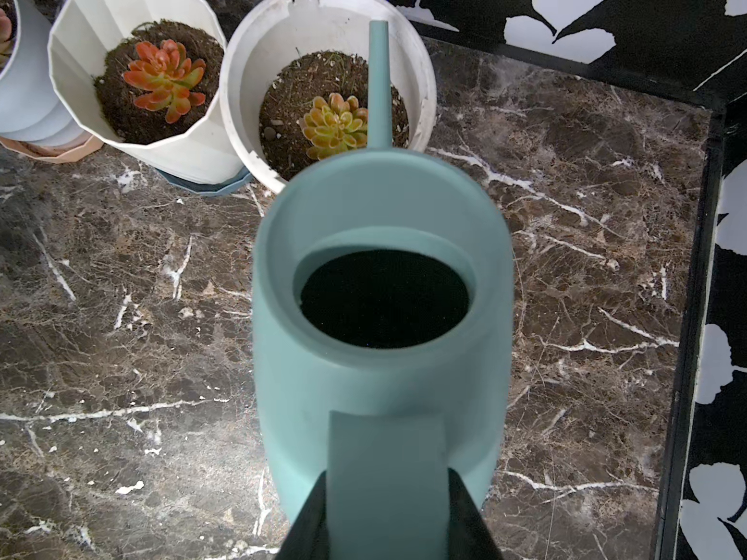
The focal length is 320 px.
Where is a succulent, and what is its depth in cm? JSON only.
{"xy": [165, 73], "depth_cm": 27.9}
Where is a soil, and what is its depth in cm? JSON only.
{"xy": [323, 73], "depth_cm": 30.1}
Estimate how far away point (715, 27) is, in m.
0.367
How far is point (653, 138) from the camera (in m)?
0.424
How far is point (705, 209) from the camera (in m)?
0.445
